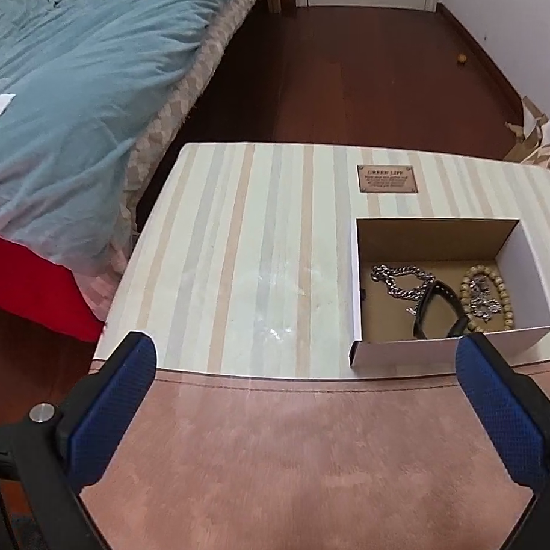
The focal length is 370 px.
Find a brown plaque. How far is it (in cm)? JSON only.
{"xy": [372, 179], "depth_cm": 46.7}
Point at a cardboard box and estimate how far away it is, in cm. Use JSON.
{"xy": [443, 246], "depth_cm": 36.4}
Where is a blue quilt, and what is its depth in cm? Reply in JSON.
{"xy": [91, 37], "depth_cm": 54.8}
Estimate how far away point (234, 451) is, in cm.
27.3
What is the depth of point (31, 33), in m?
0.792
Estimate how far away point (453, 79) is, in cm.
148.6
